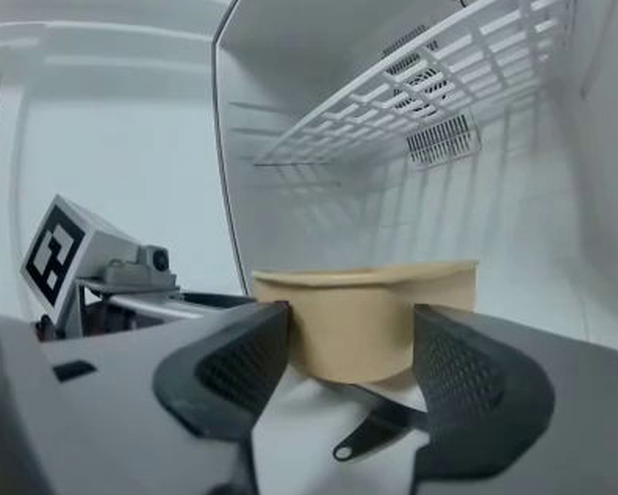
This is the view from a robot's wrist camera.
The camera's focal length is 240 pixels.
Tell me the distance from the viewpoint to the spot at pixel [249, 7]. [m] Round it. 0.21 meters.
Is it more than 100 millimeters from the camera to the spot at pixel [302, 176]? Yes.
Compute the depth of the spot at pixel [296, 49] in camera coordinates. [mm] 305 millimeters.
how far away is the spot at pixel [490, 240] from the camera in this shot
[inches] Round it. 9 inches.
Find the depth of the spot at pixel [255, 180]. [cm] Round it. 31 centimeters.
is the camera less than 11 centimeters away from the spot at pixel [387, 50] No.
